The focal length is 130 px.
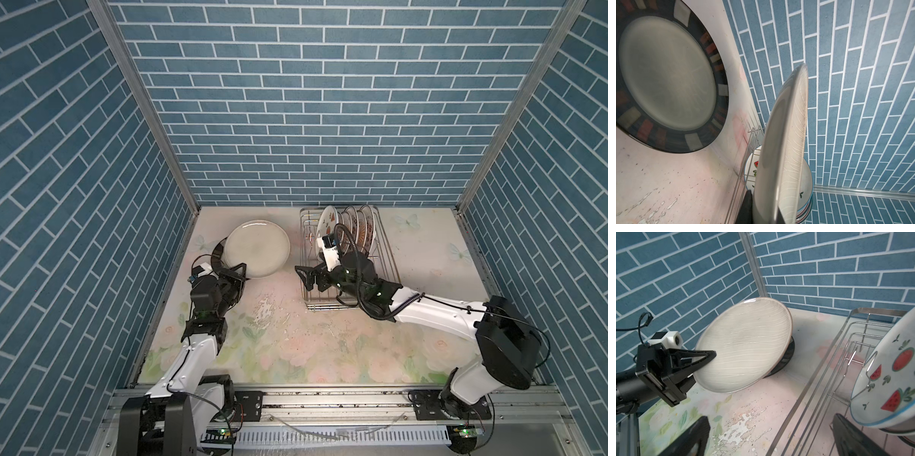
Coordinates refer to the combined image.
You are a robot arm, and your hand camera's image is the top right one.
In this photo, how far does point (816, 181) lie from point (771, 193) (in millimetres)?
966

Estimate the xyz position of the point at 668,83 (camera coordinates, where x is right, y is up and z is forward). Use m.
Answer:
(-0.146, 0.040, 0.183)

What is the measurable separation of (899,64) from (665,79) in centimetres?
60.3

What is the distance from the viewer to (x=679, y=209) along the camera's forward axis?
0.18m

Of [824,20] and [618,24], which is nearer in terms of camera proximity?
[618,24]

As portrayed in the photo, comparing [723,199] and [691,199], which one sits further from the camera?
[723,199]

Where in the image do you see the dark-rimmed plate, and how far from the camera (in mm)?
[667, 77], 182 mm

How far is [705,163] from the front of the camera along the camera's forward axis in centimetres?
24.6

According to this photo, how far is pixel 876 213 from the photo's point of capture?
28.42 inches

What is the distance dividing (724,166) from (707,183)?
63 millimetres

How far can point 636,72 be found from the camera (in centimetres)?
14.4

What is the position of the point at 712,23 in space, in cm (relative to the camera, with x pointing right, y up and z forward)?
(-13.2, 20.1, 31.8)

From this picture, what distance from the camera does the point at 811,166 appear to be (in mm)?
774

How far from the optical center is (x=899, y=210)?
715 mm

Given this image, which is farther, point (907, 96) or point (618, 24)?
point (907, 96)

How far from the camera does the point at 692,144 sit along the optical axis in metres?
0.20

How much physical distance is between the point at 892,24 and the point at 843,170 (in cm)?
66.6

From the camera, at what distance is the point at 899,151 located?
1.941 feet
